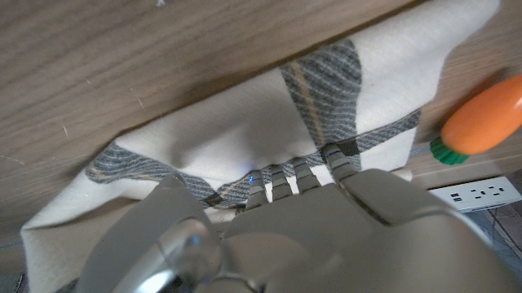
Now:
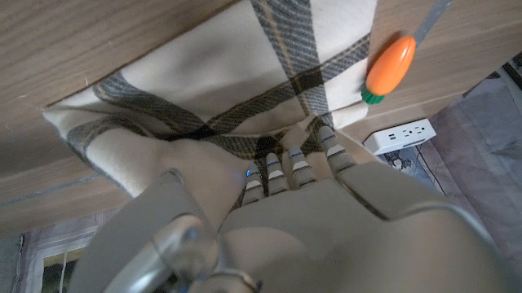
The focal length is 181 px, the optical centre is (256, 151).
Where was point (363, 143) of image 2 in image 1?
hidden
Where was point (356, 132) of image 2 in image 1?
hidden
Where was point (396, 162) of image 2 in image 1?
hidden
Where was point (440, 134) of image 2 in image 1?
out of view
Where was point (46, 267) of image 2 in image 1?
out of view
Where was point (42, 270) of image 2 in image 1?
out of view
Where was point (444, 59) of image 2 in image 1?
out of view
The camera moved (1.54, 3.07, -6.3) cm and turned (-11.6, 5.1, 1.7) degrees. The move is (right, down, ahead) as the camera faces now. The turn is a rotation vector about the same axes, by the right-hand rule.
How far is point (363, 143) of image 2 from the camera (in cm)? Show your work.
In image 1: hidden, so can't triangulate
Depth by eye ≈ 54.8 cm
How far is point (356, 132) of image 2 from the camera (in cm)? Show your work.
In image 1: hidden, so can't triangulate
Depth by eye ≈ 46.1 cm
